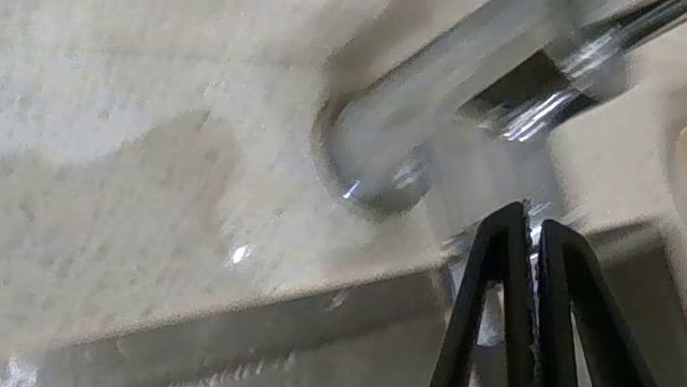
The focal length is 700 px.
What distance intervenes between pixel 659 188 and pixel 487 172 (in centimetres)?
28.1

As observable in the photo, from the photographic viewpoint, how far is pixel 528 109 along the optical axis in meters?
0.238

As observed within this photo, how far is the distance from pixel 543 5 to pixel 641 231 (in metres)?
0.286

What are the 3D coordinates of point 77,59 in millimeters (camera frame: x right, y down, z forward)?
(-80, -40, 235)

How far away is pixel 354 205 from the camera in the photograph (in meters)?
0.279

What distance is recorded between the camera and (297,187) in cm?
26.7

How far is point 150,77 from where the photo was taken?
0.813ft

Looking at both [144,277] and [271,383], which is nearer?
[144,277]

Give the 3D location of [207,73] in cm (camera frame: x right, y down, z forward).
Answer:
(-4.6, -4.1, 26.2)

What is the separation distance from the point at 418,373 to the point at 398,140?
348 millimetres

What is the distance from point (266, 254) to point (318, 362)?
285mm

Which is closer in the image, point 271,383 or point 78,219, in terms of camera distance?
point 78,219

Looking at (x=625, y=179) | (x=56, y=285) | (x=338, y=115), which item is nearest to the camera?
(x=56, y=285)

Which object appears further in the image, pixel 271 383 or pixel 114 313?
pixel 271 383

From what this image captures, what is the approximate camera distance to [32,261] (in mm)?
205

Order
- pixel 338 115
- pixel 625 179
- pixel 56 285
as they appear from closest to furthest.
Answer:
pixel 56 285 → pixel 338 115 → pixel 625 179

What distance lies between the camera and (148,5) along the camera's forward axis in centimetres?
23.0

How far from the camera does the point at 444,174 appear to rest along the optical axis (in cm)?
24.8

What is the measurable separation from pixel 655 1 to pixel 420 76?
0.272 feet

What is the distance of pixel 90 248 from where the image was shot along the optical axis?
215mm

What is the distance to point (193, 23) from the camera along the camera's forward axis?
0.243 meters

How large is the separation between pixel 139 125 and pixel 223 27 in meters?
0.043

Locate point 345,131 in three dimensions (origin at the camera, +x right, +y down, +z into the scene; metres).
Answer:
(0.002, -0.024, 0.277)
